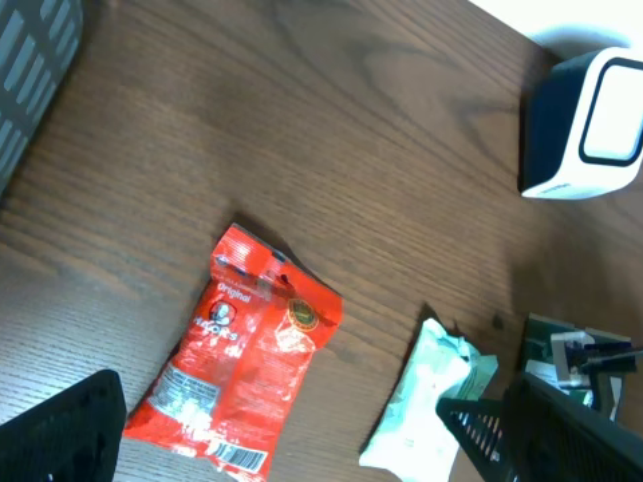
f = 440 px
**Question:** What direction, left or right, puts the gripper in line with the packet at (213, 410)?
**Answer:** left

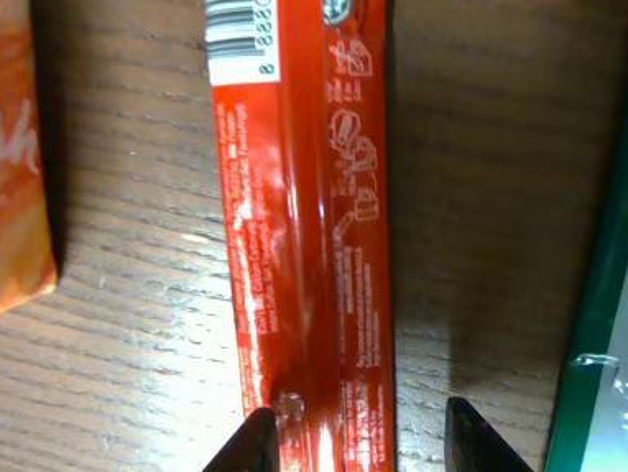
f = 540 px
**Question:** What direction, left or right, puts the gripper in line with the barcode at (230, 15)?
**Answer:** left

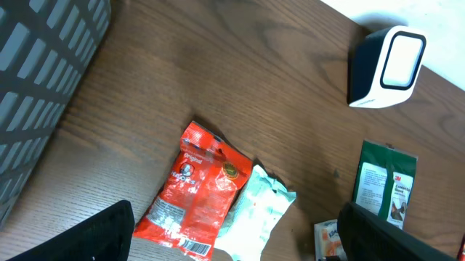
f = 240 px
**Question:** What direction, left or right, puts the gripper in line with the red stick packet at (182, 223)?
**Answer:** left

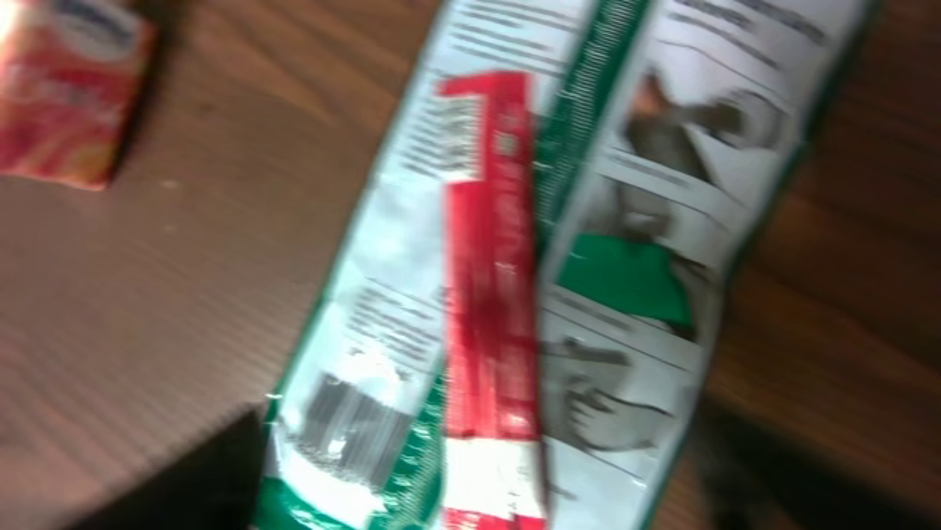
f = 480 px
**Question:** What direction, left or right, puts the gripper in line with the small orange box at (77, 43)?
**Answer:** left

